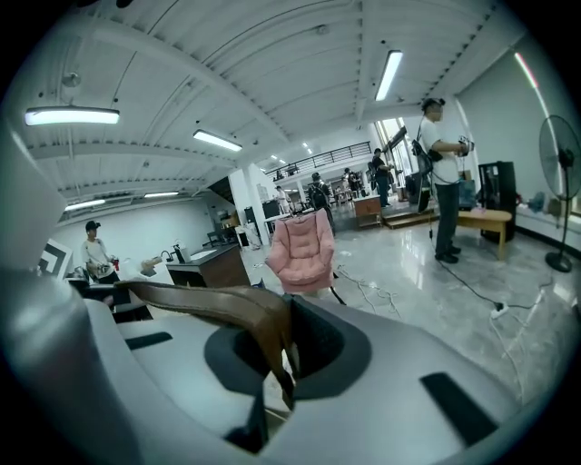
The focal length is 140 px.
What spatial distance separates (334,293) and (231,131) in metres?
3.326

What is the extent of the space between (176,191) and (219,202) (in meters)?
1.684

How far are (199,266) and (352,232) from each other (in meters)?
3.068

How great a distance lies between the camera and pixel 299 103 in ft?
6.732

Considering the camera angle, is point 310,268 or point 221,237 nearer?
point 310,268

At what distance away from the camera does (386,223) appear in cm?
279.0

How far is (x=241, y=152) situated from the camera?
3465 mm

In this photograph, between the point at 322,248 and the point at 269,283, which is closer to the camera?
the point at 322,248

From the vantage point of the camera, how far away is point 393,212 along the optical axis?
290.6cm

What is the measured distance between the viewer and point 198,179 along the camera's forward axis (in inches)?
167.44

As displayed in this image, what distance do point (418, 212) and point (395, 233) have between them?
110.7 cm

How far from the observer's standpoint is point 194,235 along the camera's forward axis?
476.7 centimetres

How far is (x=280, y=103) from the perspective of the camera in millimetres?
1931

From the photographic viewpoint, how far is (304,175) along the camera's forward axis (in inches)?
183.62

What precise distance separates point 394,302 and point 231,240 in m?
4.741

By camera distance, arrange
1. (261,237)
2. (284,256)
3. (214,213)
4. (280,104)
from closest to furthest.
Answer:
(284,256), (280,104), (261,237), (214,213)

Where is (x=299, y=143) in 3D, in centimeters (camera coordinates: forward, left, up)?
(325.1, -19.5, 224.5)

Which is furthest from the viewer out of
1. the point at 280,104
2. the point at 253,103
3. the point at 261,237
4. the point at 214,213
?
the point at 214,213

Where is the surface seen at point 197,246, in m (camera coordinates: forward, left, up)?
(4.815, 3.752, -0.680)

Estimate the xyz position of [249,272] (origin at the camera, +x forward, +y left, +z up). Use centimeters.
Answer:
(234.9, 76.6, -78.3)

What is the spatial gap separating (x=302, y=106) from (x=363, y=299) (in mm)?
3246

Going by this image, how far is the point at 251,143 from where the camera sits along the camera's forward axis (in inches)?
122.55

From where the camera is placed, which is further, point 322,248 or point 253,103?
point 253,103
